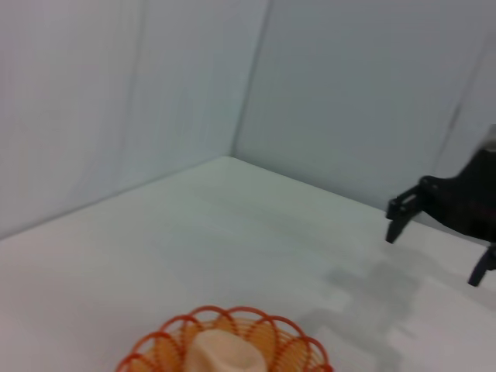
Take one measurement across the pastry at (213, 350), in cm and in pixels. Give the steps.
True span ~ 5.4 cm
Endpoints: (187, 350), (259, 350)
Apparent span = 259 - 187 = 72 px
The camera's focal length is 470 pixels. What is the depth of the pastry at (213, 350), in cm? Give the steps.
Depth = focal length * true span / apparent span = 470 * 5.4 / 72 = 35.2 cm
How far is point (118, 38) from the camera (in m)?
0.532
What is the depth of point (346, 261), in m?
0.638
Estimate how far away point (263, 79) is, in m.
0.903
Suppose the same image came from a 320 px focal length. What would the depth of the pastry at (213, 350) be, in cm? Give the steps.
Depth = focal length * true span / apparent span = 320 * 5.4 / 72 = 24.0 cm
